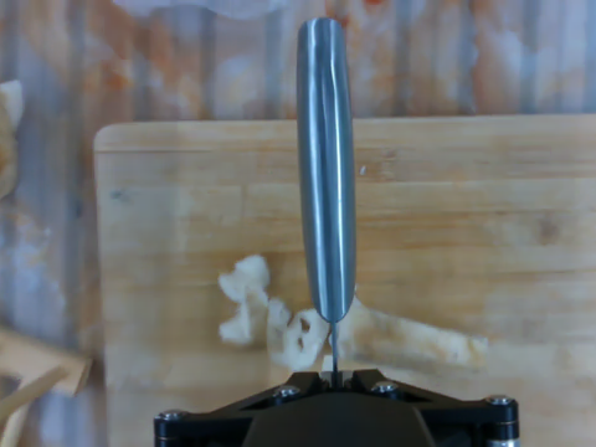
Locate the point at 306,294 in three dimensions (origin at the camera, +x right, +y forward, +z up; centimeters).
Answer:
(0.5, 33.8, -4.3)

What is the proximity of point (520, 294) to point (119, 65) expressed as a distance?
0.932 feet

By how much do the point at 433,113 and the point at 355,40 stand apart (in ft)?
0.220

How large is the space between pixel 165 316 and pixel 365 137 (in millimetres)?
161

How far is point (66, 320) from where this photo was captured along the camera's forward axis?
1.193ft

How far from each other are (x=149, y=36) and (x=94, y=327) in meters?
0.184

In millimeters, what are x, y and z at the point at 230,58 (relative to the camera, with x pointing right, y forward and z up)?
(-42, 356, 102)

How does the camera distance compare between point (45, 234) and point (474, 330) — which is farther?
point (45, 234)

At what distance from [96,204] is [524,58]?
0.929 ft

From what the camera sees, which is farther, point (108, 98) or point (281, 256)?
point (108, 98)

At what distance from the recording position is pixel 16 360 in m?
0.350

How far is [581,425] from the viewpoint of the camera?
0.331m

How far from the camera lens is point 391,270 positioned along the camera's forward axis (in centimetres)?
33.5

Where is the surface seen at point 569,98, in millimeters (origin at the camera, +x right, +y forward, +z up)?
(171, 345, 79)

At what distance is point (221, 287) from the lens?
33.1cm

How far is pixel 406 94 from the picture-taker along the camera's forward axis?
1.149 ft

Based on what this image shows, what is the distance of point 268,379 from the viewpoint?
1.114 ft

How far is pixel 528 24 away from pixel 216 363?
28.5cm

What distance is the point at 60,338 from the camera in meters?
0.364

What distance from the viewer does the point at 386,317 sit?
1.090ft

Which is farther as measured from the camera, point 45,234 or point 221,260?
point 45,234
